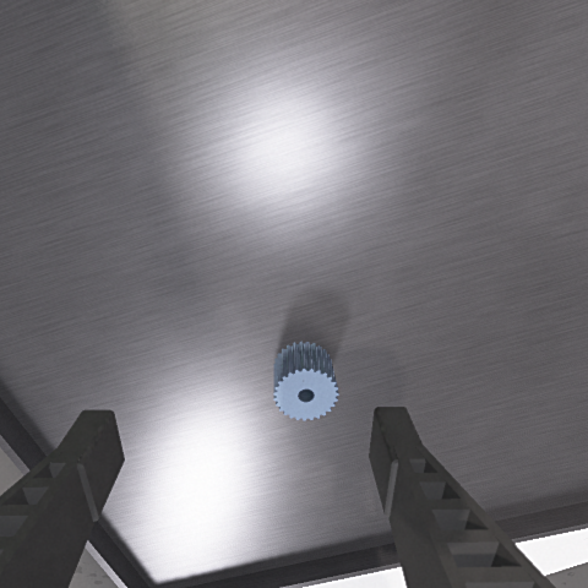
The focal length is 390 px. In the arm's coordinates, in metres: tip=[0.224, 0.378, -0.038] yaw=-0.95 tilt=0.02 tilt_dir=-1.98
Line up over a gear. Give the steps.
Gear: pixel (304, 374)
Going straight down, the gripper lands at: (253, 347)
Offset right in the image ~ 0.019 m
Offset up in the image ~ 0.001 m
Image right, in the arm's axes = (cos(yaw), sin(yaw)) = (cos(-0.95), sin(-0.95)) = (0.582, -0.813)
Image up, in the arm's axes = (-sin(yaw), cos(yaw)) = (0.813, 0.582)
Move = offset right * image right + offset up * image up = 0.019 * (0.582, -0.813) + 0.001 * (0.813, 0.582) = (0.012, -0.015) m
New position = tip + move = (0.224, 0.378) + (0.012, -0.015) = (0.236, 0.363) m
Distance to move = sqrt(0.012**2 + (-0.015)**2) = 0.019 m
Lined up to begin with (within 0.02 m)? 0.019 < 0.02, so yes
